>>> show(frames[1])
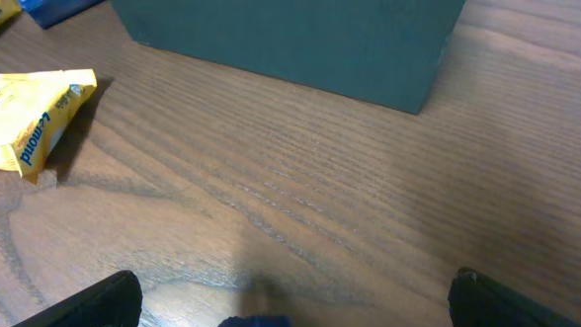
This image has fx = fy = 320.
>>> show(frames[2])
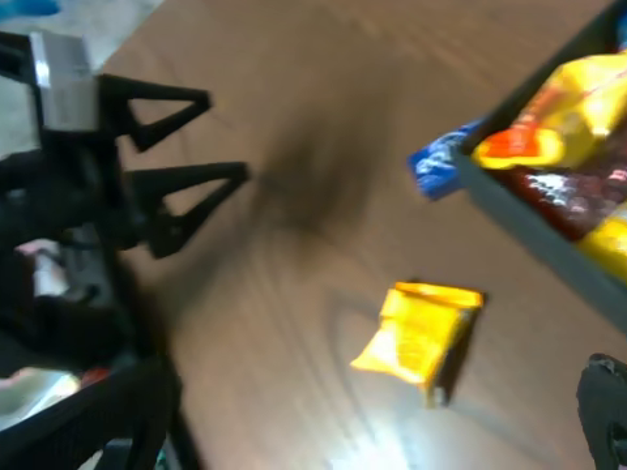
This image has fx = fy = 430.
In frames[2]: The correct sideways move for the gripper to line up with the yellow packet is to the right.
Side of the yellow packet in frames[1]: left.
